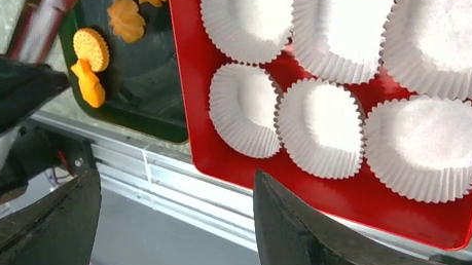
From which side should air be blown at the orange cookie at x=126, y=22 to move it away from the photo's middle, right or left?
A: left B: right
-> B
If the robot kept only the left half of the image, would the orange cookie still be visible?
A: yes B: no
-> A
